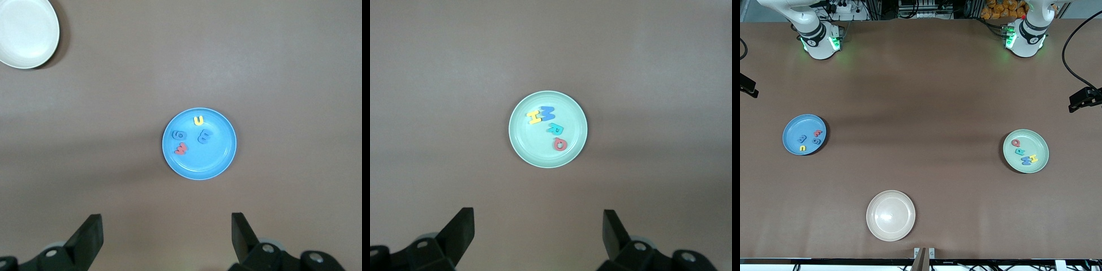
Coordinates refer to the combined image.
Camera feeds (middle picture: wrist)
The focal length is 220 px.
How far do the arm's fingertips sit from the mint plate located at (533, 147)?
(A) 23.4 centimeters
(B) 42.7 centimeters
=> (B) 42.7 centimeters
